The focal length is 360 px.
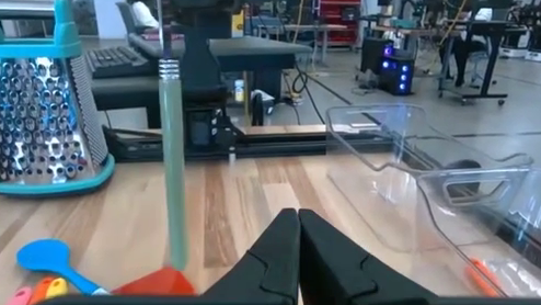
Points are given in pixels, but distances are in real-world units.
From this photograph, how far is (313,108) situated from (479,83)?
8.368 feet

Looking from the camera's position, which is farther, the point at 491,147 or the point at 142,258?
the point at 491,147

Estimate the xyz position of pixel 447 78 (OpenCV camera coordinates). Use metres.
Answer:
(2.495, -1.041, 5.089)

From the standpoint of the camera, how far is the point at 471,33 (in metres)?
4.45

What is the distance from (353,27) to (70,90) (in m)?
5.27

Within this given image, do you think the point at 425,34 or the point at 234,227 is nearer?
the point at 234,227

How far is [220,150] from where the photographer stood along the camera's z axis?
2.080 ft

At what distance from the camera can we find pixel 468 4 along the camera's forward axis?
436.4 centimetres

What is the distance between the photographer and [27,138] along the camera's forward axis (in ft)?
1.52

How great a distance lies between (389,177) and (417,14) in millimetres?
5075

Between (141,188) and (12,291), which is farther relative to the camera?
(141,188)

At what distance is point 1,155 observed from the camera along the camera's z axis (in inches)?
18.32

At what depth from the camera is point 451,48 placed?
15.599 feet

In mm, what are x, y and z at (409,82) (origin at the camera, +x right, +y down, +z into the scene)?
(1860, -932, 4843)

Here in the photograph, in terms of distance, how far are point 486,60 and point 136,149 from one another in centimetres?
509.9

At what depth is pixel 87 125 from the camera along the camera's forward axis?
491 millimetres

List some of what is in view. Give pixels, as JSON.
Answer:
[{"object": "slim pale-green-handled utensil", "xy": [173, 172]}]

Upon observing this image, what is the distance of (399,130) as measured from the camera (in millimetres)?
631
